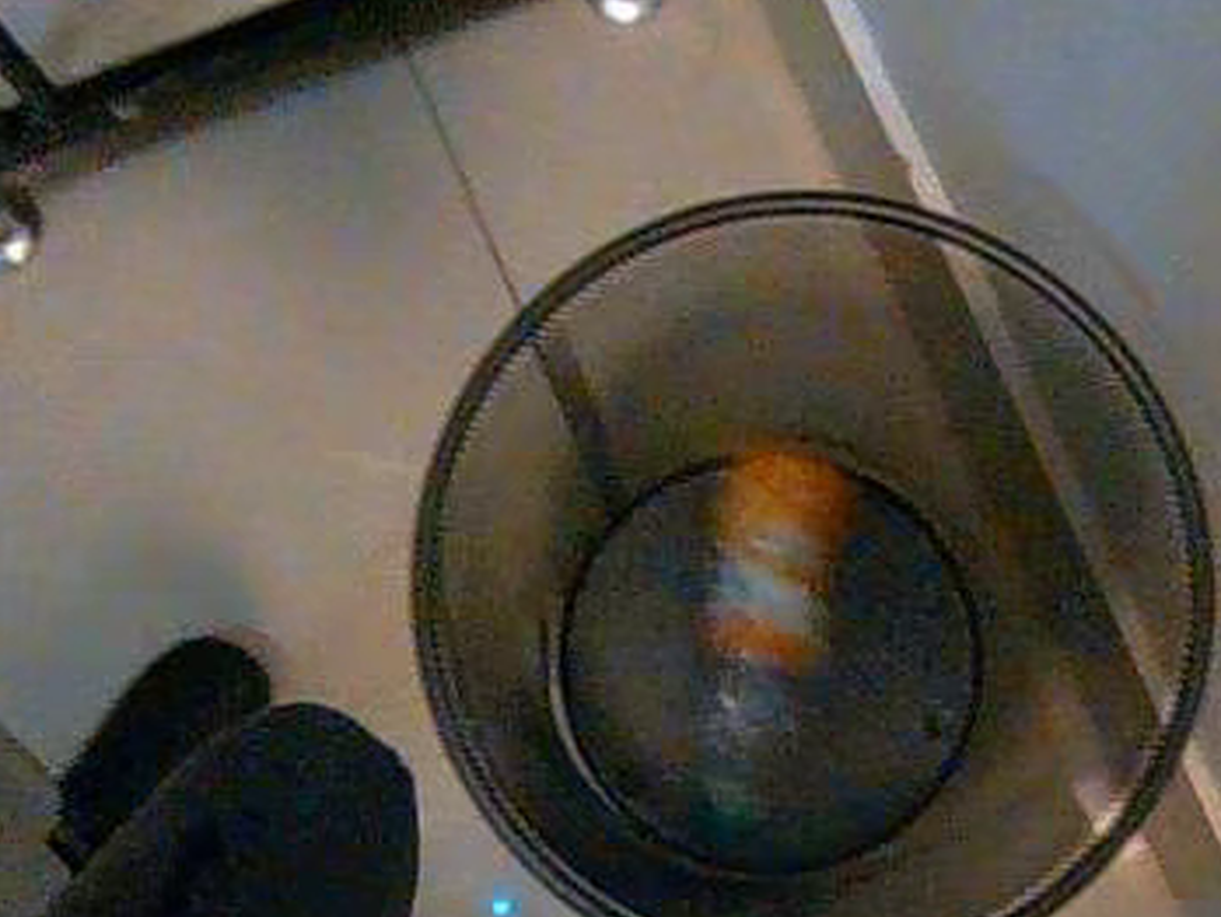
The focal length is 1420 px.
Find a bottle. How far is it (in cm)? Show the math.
Location: (785, 502)
Endpoints: (717, 833), (796, 449)
Apparent size = √((796 - 717)² + (833 - 449)²) = 392 px
Actual size ≈ 18.1 cm
Distance from the camera = focal length · actual size / apparent size = 1420 · 18.1 / 392 = 65.6 cm
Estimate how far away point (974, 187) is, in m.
0.563
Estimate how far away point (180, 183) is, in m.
0.631
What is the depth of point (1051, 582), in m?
0.618
